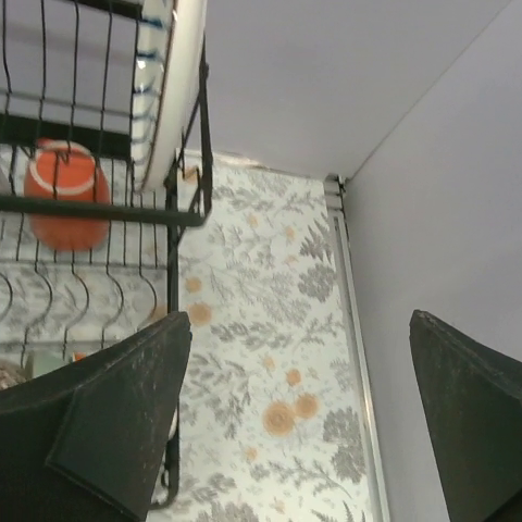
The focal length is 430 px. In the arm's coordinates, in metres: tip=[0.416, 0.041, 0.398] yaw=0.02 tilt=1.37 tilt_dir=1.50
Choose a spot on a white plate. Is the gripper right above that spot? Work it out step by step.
White plate: pixel (166, 75)
Going straight down, the gripper lands at: (165, 432)
Gap right in the image ≈ -0.060 m
Gap up in the image ≈ 0.129 m
Image right, in the arm's axes = (cos(yaw), sin(yaw)) = (cos(0.02), sin(0.02)) = (1.000, 0.020)
Image up, in the arm's axes = (-sin(yaw), cos(yaw)) = (-0.020, 1.000)
Move = gap right × image right + gap up × image up = -0.060 × (1.000, 0.020) + 0.129 × (-0.020, 1.000) = (-0.063, 0.128) m
Goal = tip + move = (0.416, 0.041) + (-0.063, 0.128) = (0.353, 0.169) m
Distance to move = √((-0.063)² + 0.128²) = 0.143 m
Lined up (within 0.02 m)? 0.143 ≥ 0.02, so no
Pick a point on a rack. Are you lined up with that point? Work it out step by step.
Rack: pixel (26, 298)
Going straight down, the gripper lands at: (165, 432)
Gap right in the image ≈ -0.165 m
Gap up in the image ≈ 0.127 m
Image right, in the arm's axes = (cos(yaw), sin(yaw)) = (cos(0.02), sin(0.02)) = (1.000, 0.020)
Image up, in the arm's axes = (-sin(yaw), cos(yaw)) = (-0.020, 1.000)
Move = gap right × image right + gap up × image up = -0.165 × (1.000, 0.020) + 0.127 × (-0.020, 1.000) = (-0.168, 0.124) m
Goal = tip + move = (0.416, 0.041) + (-0.168, 0.124) = (0.248, 0.165) m
Distance to move = √((-0.168)² + 0.124²) = 0.209 m
Lined up (within 0.02 m)? 0.209 ≥ 0.02, so no
